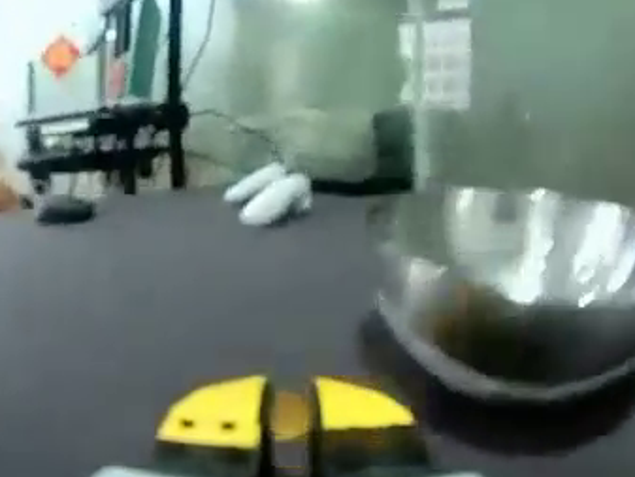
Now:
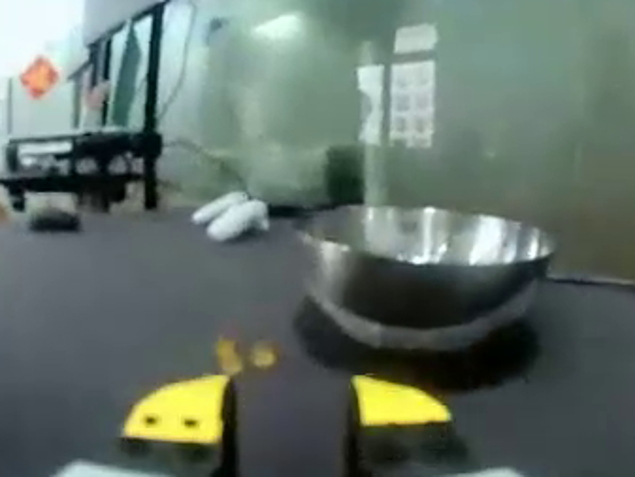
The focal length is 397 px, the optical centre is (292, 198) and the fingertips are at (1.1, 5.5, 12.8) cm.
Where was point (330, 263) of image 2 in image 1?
[417, 286]
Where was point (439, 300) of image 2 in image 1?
[565, 350]
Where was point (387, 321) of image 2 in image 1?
[493, 373]
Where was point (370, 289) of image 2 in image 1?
[472, 330]
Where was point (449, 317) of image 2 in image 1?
[575, 370]
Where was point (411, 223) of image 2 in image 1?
[507, 212]
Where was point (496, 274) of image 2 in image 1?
[634, 316]
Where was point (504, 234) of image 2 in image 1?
[622, 228]
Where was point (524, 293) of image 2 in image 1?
out of view
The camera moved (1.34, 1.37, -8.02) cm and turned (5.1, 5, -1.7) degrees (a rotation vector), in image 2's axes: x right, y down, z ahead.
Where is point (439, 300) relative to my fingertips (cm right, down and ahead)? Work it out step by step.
Same point in image 1: (565, 350)
Lens distortion: too large to triangulate
Depth by eye ≈ 19.9 cm
Right of the camera ≈ 8.0 cm
Down from the camera ≈ 5.5 cm
From the fingertips = (right, down, depth) − fingertips = (8.0, 5.5, 19.9) − (1.1, 5.5, 12.8) = (6.9, 0.0, 7.1) cm
Would closing now pinch that exact spot? no
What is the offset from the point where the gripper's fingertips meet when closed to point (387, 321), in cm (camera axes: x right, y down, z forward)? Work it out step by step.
Same point in image 1: (493, 373)
Lens distortion: too large to triangulate
Depth by eye ≈ 21.9 cm
Right of the camera ≈ 5.5 cm
Down from the camera ≈ 7.2 cm
From the fingertips = (right, down, depth) − fingertips = (5.5, 7.2, 21.9) − (1.1, 5.5, 12.8) = (4.4, 1.7, 9.1) cm
Would closing now pinch that exact spot? no
